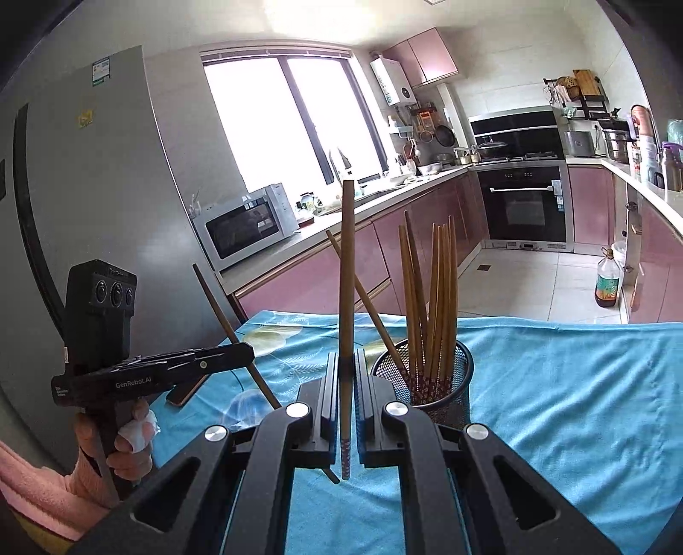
**Question:** Range to the phone? Answer in a sentence.
**Answer:** It's roughly 44.1 centimetres from the lens.

**Question:** the depth at the microwave? Answer in a sentence.
**Answer:** It's roughly 99.6 centimetres from the lens.

**Question:** Give me the depth of point (409, 425). Answer in a sentence.
**Answer:** I'd estimate 7.0 centimetres.

